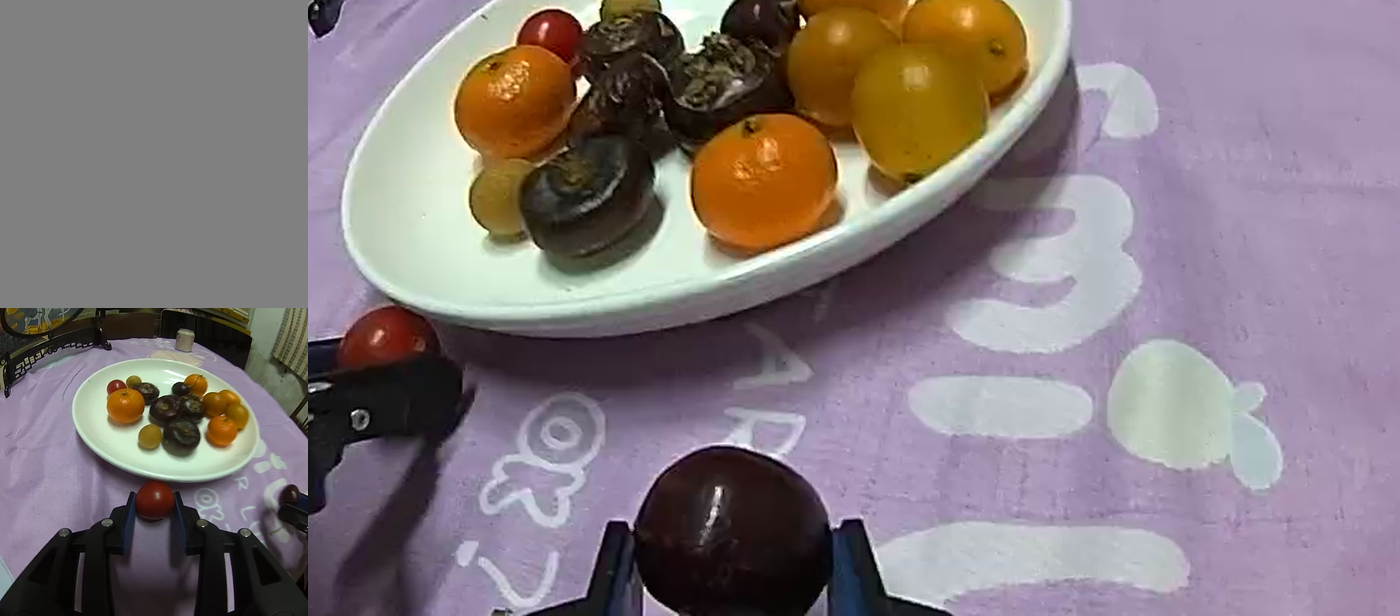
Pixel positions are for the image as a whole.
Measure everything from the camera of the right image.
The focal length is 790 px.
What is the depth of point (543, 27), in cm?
29.1
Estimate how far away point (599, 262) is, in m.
0.224
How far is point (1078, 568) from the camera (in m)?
0.135
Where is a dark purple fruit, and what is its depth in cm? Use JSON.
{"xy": [732, 550], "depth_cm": 10.9}
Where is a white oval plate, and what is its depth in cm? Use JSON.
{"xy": [392, 241], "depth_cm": 23.9}
